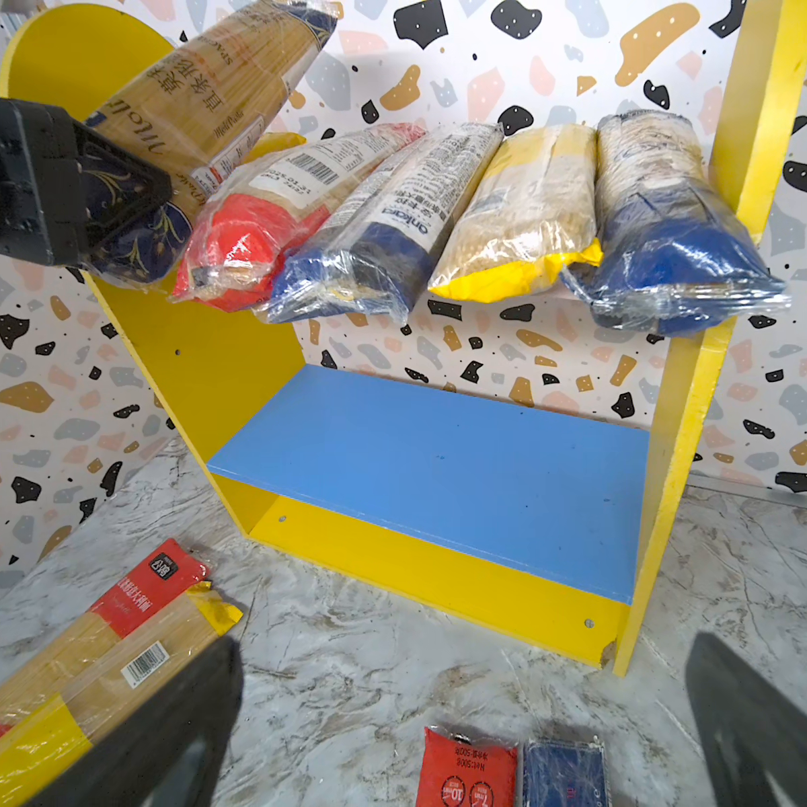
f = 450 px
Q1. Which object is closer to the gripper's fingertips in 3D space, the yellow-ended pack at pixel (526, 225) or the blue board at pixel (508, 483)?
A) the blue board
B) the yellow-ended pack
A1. B

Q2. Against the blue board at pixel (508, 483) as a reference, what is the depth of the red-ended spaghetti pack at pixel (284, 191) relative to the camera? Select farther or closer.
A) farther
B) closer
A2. B

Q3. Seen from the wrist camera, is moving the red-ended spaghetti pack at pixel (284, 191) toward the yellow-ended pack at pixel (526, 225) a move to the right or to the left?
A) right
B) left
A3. A

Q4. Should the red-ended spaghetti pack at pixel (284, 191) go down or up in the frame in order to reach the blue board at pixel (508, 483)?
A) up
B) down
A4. B

